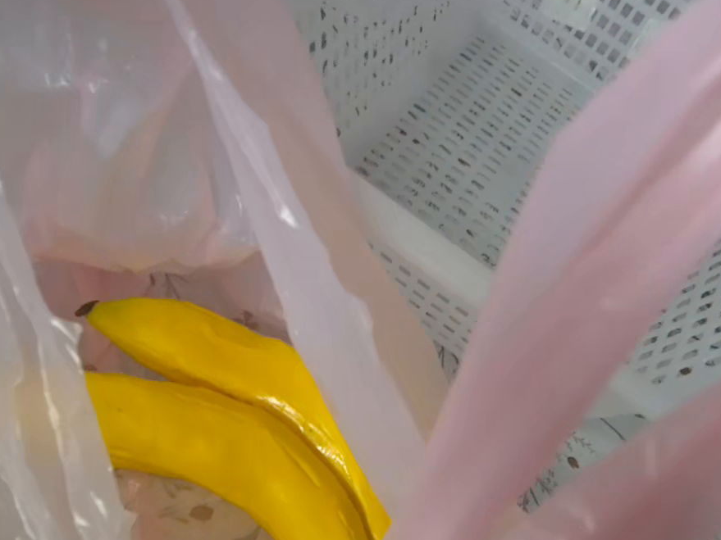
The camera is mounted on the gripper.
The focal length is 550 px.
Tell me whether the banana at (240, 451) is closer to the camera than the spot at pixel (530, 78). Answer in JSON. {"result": true}
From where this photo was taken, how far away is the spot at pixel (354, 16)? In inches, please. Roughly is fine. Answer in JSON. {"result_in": 13}
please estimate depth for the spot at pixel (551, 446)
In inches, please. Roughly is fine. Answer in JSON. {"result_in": 3}
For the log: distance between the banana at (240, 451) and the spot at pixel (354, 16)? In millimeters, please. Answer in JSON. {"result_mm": 227}
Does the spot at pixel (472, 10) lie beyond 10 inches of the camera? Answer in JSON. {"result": true}
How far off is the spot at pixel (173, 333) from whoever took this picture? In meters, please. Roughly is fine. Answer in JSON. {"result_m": 0.23}
